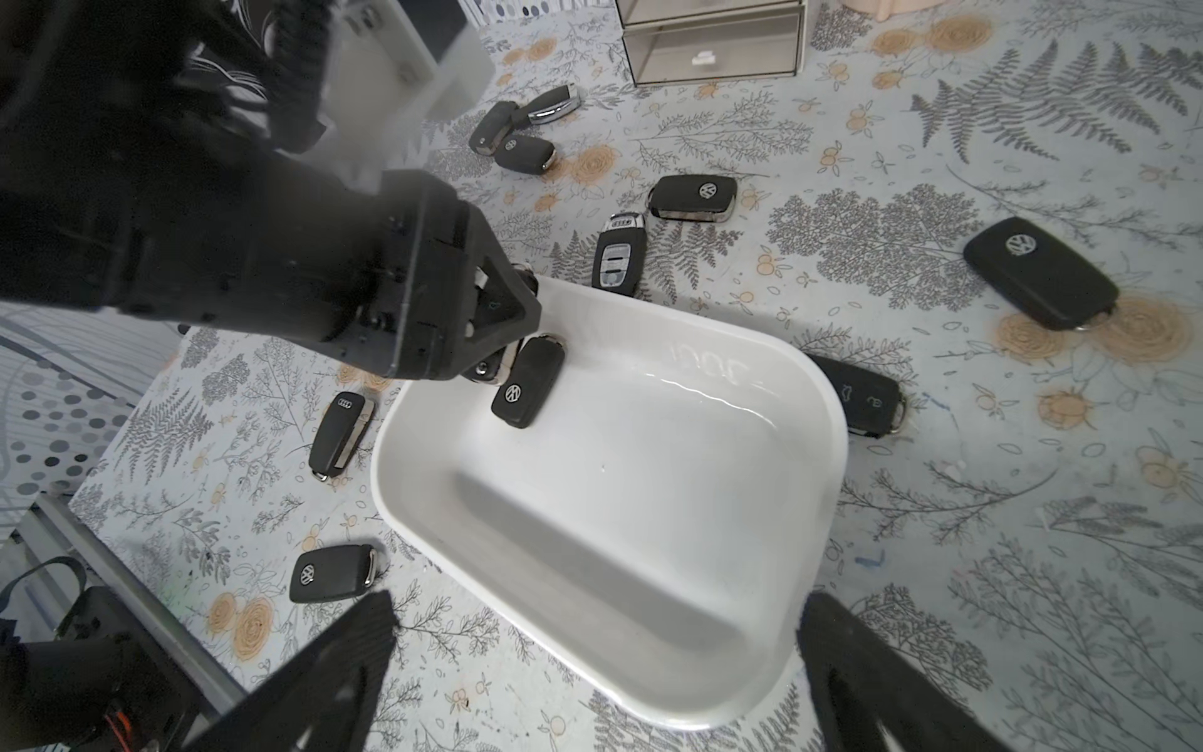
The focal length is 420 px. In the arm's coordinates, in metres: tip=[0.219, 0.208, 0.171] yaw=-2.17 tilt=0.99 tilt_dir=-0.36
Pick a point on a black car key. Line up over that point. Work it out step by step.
Black car key: pixel (1054, 286)
Spot straight below the gripper: (696, 618)
Error right in the picture ≈ 0.200 m
Error up in the picture ≈ 0.143 m
Picture right, in the arm's axes = (cos(yaw), sin(yaw)) = (cos(-2.17), sin(-2.17)) = (-0.564, -0.826)
Picture up, in the arm's axes = (-sin(yaw), cos(yaw)) = (0.826, -0.564)
Move = error right · picture right + error up · picture up = 0.200 · (-0.564, -0.826) + 0.143 · (0.826, -0.564) = (0.005, -0.246) m
Goal = tip + move = (0.219, 0.208) + (0.005, -0.246) = (0.224, -0.038) m
Length of the move = √(0.005² + (-0.246)²) = 0.246 m
Lined up already (within 0.02 m)? 0.246 ≥ 0.02, so no
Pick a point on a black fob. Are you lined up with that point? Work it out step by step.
Black fob: pixel (687, 197)
Spot straight below the gripper: (696, 618)
Error right in the picture ≈ 0.024 m, ignoring height (the point only appears left of the landing spot because of the viewpoint)
Error up in the picture ≈ 0.265 m
Picture right, in the arm's axes = (cos(yaw), sin(yaw)) = (cos(-2.17), sin(-2.17)) = (-0.564, -0.826)
Picture up, in the arm's axes = (-sin(yaw), cos(yaw)) = (0.826, -0.564)
Move = error right · picture right + error up · picture up = 0.024 · (-0.564, -0.826) + 0.265 · (0.826, -0.564) = (0.205, -0.169) m
Goal = tip + move = (0.219, 0.208) + (0.205, -0.169) = (0.424, 0.039) m
Length of the move = √(0.205² + (-0.169)²) = 0.266 m
Lined up (within 0.02 m)? 0.266 ≥ 0.02, so no
